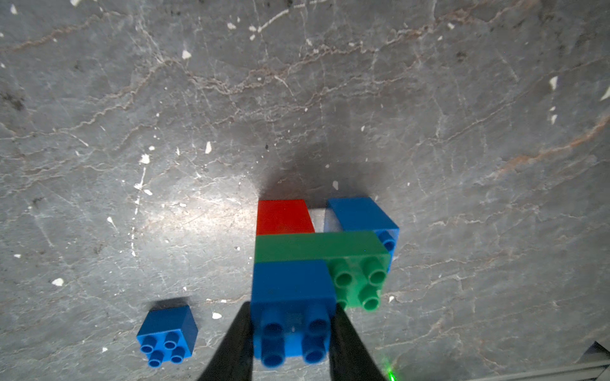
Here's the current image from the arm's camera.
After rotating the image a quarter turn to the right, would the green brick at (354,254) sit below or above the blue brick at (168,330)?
below
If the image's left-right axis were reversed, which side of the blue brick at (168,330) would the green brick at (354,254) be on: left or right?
left
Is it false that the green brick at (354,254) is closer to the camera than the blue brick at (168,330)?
no
